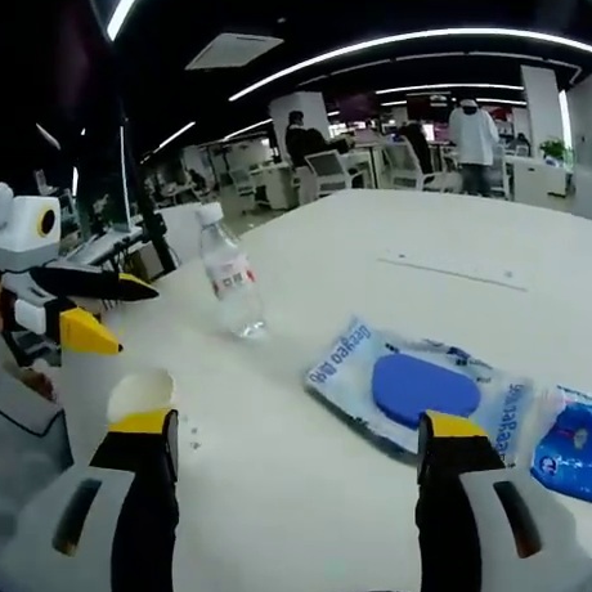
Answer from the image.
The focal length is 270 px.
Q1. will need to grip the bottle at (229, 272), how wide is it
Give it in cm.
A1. Approx. 5.2cm

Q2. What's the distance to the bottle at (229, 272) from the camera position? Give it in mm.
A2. Approx. 312mm

